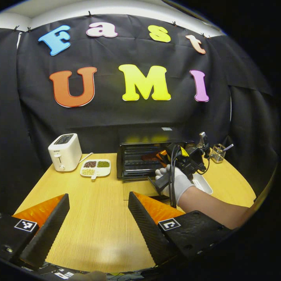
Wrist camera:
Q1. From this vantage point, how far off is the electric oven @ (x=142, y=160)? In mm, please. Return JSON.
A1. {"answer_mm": 605}

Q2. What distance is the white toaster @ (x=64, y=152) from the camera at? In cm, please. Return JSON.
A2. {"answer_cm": 49.3}

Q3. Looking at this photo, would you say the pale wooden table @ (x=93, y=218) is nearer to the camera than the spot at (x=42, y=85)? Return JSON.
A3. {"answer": true}

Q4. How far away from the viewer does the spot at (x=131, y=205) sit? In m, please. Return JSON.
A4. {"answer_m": 0.137}

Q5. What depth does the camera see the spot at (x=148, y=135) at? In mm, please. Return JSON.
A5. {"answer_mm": 563}

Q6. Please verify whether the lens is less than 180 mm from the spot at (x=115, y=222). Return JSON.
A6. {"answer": false}

